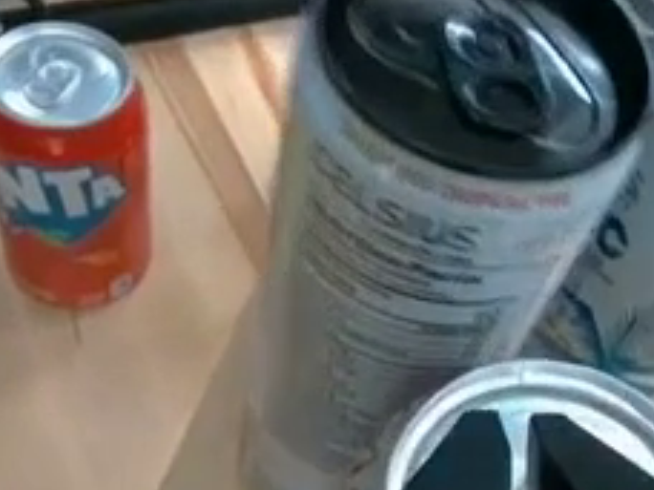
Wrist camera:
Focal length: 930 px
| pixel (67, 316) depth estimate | 44.2 cm |
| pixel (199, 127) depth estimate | 52.0 cm |
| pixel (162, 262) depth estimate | 46.7 cm |
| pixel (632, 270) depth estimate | 21.5 cm |
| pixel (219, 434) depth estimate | 26.3 cm |
